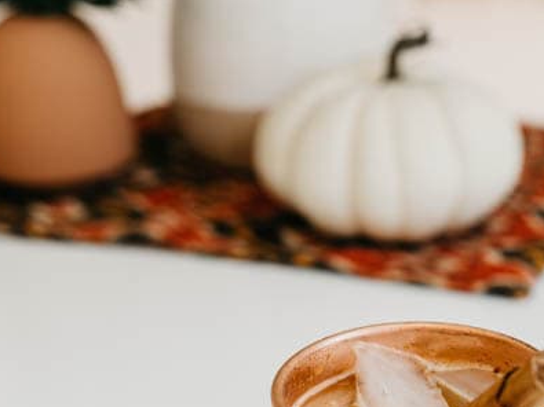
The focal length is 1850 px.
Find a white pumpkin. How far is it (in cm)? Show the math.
Position in the image: (389, 151)
Opposite edges: (256, 146), (521, 157)
Apparent span = sqrt((521 - 256)^2 + (157 - 146)^2) = 265 px
Actual span: about 12.5 cm
Depth = focal length * actual span / apparent span = 1850 * 12.5 / 265 = 87.3 cm
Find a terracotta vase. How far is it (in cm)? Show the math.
Position in the image: (48, 105)
Opposite edges: (18, 15), (75, 184)
Apparent span = sqrt((75 - 18)^2 + (184 - 15)^2) = 178 px
Actual span: about 9.1 cm
Depth = focal length * actual span / apparent span = 1850 * 9.1 / 178 = 94.6 cm
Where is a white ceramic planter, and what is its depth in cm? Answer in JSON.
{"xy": [270, 6], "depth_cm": 95.6}
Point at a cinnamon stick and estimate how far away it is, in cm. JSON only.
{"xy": [521, 396], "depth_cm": 55.8}
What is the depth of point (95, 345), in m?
0.792
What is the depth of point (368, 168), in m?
0.864
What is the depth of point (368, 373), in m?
0.597
